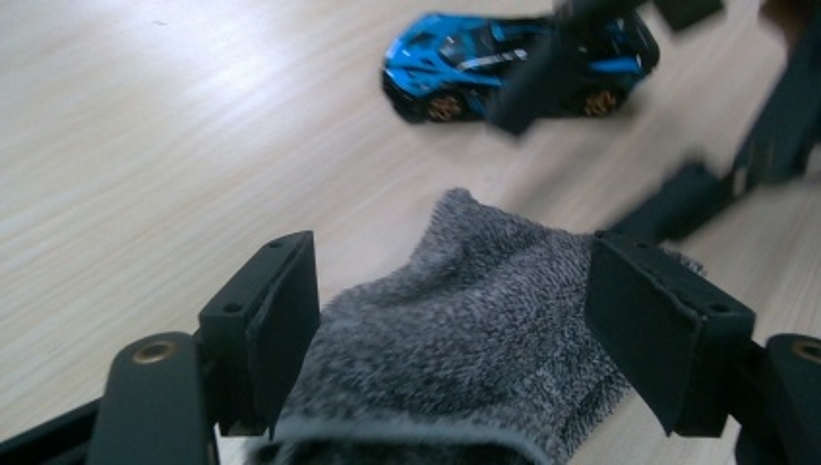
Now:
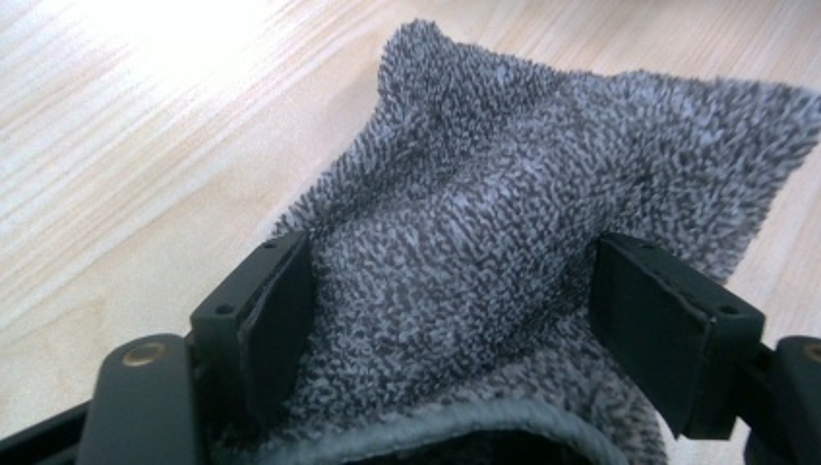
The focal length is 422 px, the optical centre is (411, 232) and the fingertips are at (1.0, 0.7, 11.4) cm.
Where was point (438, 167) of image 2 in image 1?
[462, 283]
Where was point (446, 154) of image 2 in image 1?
[469, 276]
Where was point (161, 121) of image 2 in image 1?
[257, 216]
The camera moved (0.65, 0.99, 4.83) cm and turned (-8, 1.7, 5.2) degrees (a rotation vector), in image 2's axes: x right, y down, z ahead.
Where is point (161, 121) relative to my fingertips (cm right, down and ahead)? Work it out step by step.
Match in image 1: (257, 216)
Lens distortion: small
With the camera's turn undone = (257, 216) rotated by (8, -1.7, -5.2) degrees = (237, 171)
Parallax in x = 237 - 161 = 76 px
Pixels from centre = 237 - 411 = -174 px
Depth = (focal length * move right - pixels from centre * move ahead) / parallax = (422 * 0.65 - (-174) * 4.83) / 76 = (274.3 - (-840.42)) / 76 = 1114.72 / 76 = 14.7 cm
Right of the camera = (x - centre x) * depth / focal length = (161 - 411) * 14.7 / 422 = -8.7 cm
Down from the camera = (y - centre y) * depth / focal length = (121 - 232) * 14.7 / 422 = -3.9 cm
From the fingertips = (right, down, depth) - fingertips = (-8.7, -3.9, 14.7) - (1.0, 0.7, 11.4) = (-9.7, -4.6, 3.3) cm
Is that point where the fingertips would close? no
